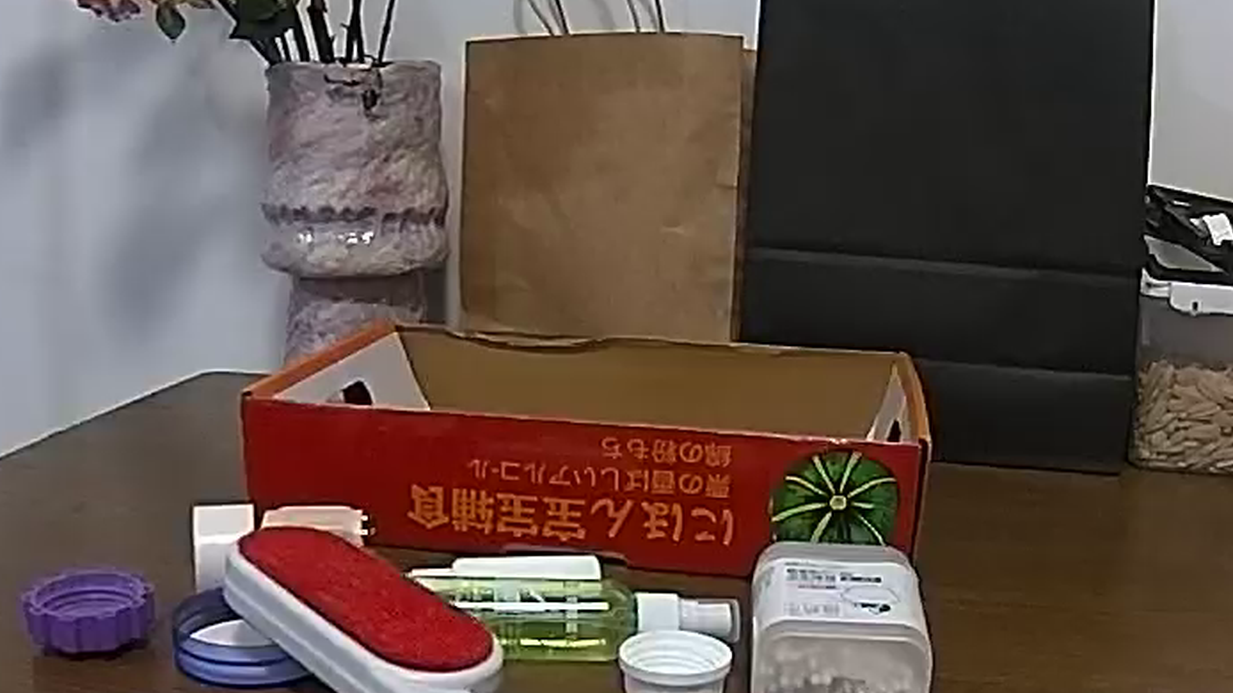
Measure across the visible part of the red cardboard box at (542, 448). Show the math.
True size: about 32.8 cm
Endpoints: (243, 432), (924, 470)
Size in pixels = sqrt((924 - 243)^2 + (470 - 432)^2) = 682 px
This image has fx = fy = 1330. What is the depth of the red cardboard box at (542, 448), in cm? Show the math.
Distance from the camera = focal length * true size / size in pixels = 1330 * 32.8 / 682 = 64.0 cm
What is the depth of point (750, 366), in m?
0.821
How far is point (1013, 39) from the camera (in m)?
0.785
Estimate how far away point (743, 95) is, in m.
0.883
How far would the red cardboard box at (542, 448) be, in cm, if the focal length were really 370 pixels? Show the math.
Distance from the camera = focal length * true size / size in pixels = 370 * 32.8 / 682 = 17.8 cm
